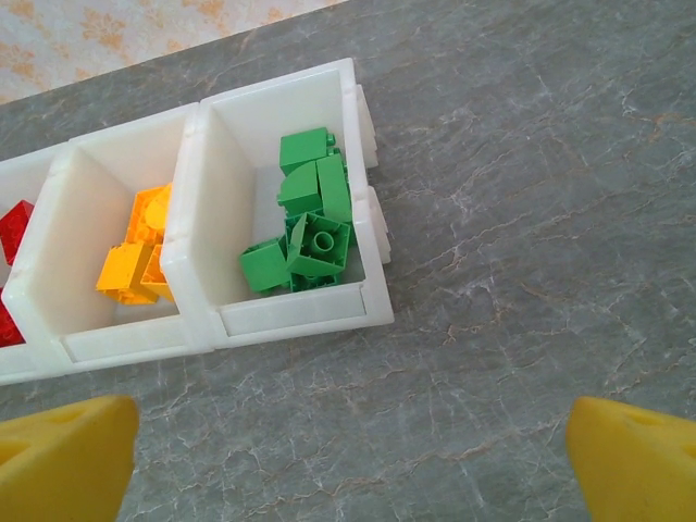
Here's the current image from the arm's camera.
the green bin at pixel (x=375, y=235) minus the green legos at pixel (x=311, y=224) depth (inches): -1.5
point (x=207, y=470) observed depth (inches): 10.5
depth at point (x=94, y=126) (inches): 19.4
